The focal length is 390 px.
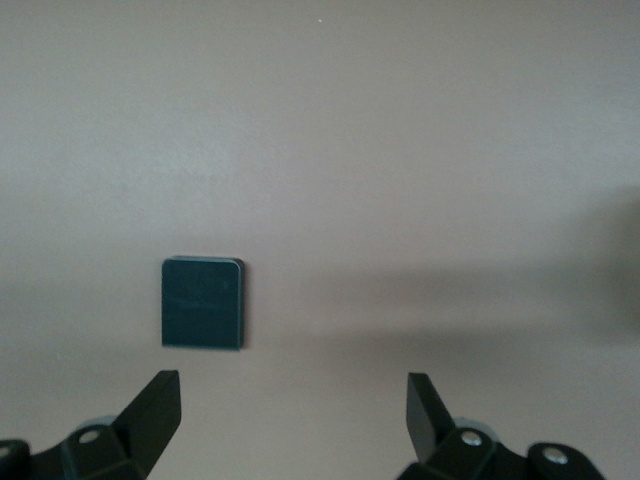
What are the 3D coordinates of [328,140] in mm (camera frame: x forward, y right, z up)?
(347, 5, 91)

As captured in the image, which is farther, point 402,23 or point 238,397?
point 238,397

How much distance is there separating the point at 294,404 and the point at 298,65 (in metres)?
0.312

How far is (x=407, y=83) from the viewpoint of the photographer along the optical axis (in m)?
0.342

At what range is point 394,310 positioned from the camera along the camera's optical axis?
0.356m

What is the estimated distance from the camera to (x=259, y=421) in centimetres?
36.7

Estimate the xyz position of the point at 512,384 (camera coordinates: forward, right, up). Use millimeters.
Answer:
(357, 177, -133)

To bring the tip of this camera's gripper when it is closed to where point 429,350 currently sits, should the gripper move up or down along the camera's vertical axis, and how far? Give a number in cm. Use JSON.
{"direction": "down", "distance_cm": 4.1}

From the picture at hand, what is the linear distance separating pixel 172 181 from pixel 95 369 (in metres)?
0.196

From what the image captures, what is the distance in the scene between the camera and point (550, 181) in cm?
34.3

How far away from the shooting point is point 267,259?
0.357m

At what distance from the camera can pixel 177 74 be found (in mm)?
347

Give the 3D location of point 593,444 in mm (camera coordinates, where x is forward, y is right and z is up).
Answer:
(358, 253, -190)

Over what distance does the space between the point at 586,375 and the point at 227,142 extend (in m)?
0.393

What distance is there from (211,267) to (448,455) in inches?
10.99

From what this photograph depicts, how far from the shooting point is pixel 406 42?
0.339 metres

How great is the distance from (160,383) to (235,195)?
237 mm

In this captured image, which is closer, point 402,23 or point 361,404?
point 402,23

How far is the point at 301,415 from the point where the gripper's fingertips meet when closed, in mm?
228

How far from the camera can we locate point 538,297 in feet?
1.150

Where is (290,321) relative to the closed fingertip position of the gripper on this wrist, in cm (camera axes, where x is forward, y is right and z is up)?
(19.6, -1.9, -1.5)

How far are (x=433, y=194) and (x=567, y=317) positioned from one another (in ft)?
0.549

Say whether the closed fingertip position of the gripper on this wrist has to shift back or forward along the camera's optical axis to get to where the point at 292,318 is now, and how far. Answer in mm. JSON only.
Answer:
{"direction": "forward", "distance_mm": 196}

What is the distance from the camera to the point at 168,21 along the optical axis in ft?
1.131
